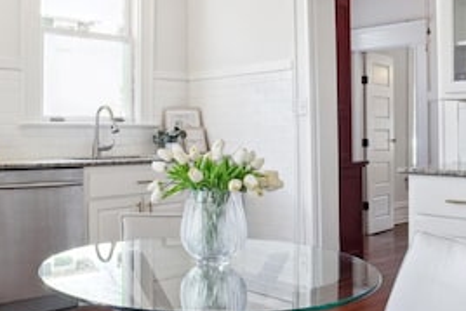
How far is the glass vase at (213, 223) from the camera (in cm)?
183.0
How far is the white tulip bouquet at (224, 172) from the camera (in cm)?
178.3
